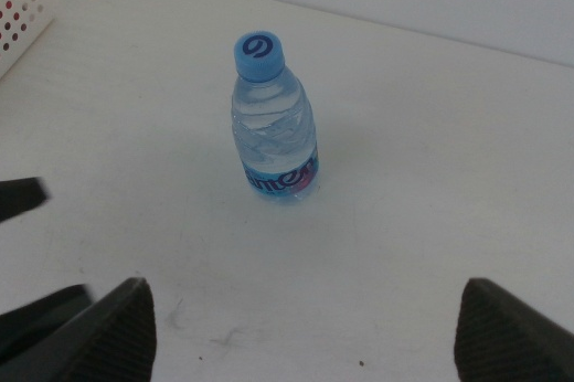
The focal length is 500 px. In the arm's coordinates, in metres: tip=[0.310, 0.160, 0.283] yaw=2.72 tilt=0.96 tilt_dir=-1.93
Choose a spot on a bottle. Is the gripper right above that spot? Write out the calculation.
Bottle: at (275, 121)
Spot straight below the gripper: below the image
Offset right in the image ≈ -0.021 m
Offset up in the image ≈ 0.196 m
Image right, in the arm's axes = (cos(yaw), sin(yaw)) = (cos(2.72), sin(2.72)) = (-0.912, 0.409)
Image up, in the arm's axes = (-sin(yaw), cos(yaw)) = (-0.409, -0.912)
Move = offset right × image right + offset up × image up = -0.021 × (-0.912, 0.409) + 0.196 × (-0.409, -0.912) = (-0.061, -0.187) m
Goal = tip + move = (0.310, 0.160) + (-0.061, -0.187) = (0.249, -0.027) m
Distance to move = √((-0.061)² + (-0.187)²) = 0.197 m
Lined up (within 0.02 m)? 0.197 ≥ 0.02, so no
